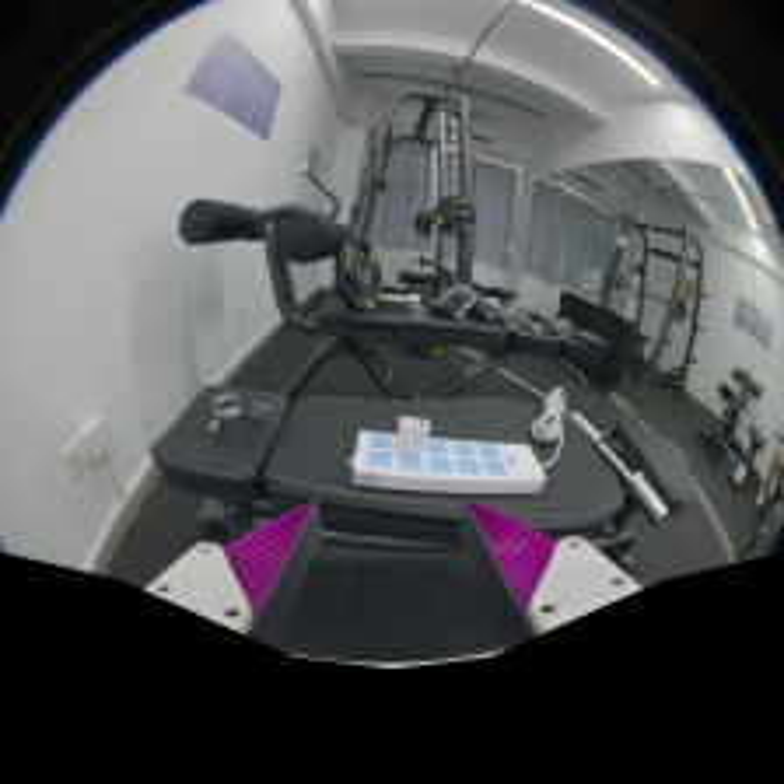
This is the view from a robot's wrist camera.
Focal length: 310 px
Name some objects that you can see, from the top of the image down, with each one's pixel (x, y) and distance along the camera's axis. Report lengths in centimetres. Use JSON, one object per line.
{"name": "gray curtain", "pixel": [407, 183], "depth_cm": 372.6}
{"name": "gray curtain", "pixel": [495, 183], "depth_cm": 371.2}
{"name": "black weight plate", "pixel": [456, 215], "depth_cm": 191.1}
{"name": "black weight plate", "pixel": [421, 222], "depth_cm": 317.6}
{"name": "gray curtain", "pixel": [568, 236], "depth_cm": 400.6}
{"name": "black weight plate", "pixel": [358, 271], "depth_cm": 93.1}
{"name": "white plug adapter", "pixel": [414, 435], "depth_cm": 43.8}
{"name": "white power strip", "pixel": [442, 463], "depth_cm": 44.0}
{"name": "black weight bench", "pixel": [250, 474], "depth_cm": 41.6}

